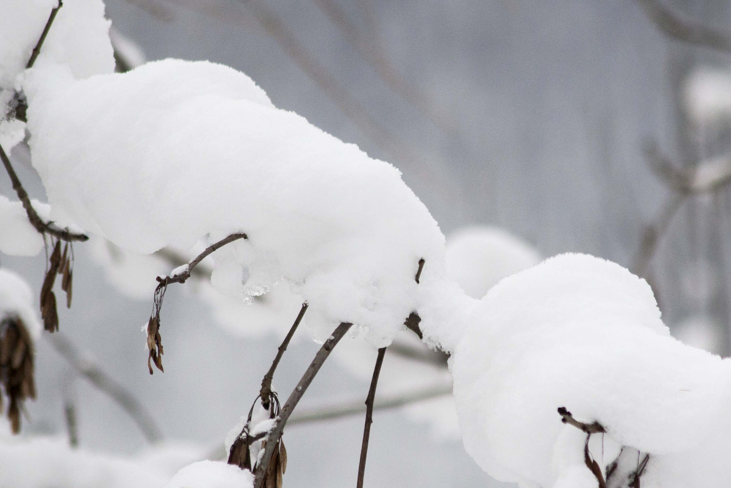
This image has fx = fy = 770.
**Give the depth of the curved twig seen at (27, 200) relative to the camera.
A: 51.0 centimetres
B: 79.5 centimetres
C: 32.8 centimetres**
A

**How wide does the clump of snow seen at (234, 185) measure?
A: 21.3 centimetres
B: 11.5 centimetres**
B

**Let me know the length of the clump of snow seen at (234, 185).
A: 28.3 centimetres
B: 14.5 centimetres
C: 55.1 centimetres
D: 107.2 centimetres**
A

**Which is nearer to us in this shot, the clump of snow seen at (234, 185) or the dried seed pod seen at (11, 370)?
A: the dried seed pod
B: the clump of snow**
B

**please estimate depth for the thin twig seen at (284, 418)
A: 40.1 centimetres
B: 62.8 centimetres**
A

